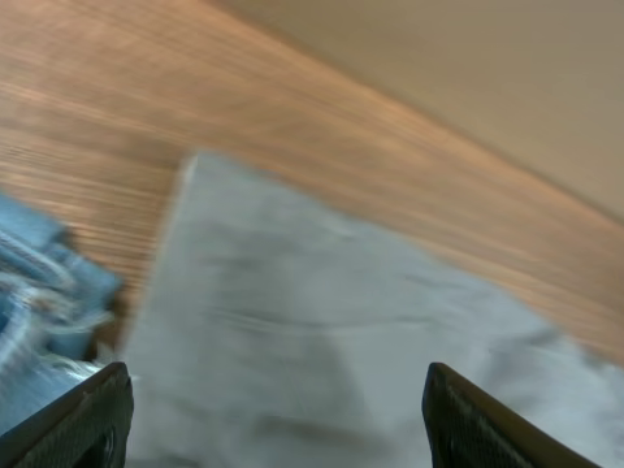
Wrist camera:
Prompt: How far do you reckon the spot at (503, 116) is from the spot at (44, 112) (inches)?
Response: Just about 11.5 in.

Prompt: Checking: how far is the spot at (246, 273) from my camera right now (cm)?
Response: The spot at (246, 273) sits about 22.3 cm away.

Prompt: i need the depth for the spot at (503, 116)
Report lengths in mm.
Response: 313 mm or so.

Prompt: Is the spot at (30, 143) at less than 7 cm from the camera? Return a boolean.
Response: False

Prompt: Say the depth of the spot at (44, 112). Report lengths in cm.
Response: 17.8 cm, roughly.

